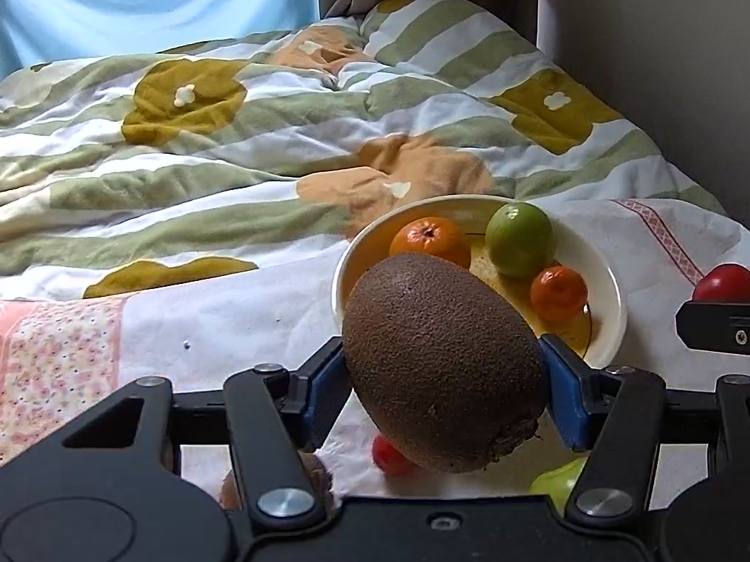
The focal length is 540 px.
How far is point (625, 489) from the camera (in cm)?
6.4
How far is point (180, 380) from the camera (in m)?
0.327
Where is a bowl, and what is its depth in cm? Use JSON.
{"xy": [472, 211], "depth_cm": 43.7}
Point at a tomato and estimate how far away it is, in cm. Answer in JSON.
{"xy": [728, 283], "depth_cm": 18.8}
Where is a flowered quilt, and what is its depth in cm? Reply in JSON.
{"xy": [114, 175], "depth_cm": 75.6}
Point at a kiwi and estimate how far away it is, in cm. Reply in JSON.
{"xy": [447, 374], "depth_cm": 12.1}
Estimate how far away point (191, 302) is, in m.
0.381
